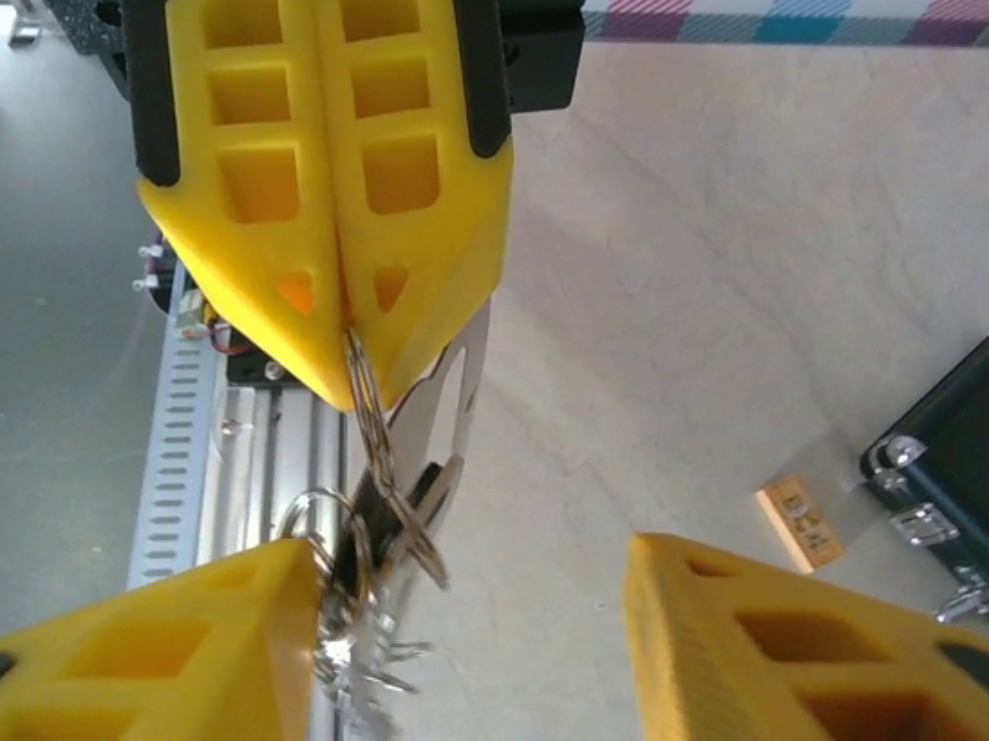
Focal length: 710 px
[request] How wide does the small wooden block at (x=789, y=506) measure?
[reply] 1.4 inches.
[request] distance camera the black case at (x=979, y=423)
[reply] 18.3 inches.
